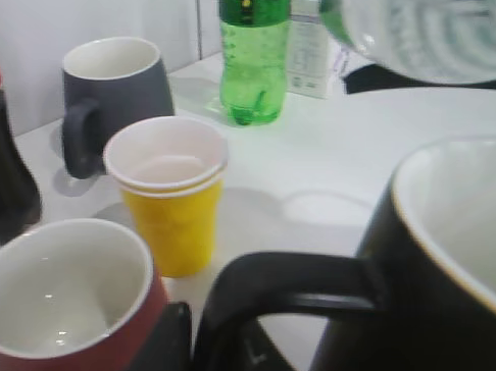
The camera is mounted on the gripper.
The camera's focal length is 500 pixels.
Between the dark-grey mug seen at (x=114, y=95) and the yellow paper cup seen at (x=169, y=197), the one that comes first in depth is the yellow paper cup.
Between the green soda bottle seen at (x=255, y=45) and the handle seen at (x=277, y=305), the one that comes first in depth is the handle.
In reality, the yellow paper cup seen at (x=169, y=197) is 6.0 centimeters wide.
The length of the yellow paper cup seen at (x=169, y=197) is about 9.2 centimeters.
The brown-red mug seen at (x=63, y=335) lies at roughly 26.9 centimeters from the camera.
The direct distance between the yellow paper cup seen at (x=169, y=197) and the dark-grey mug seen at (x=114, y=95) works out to 12.9 centimeters.
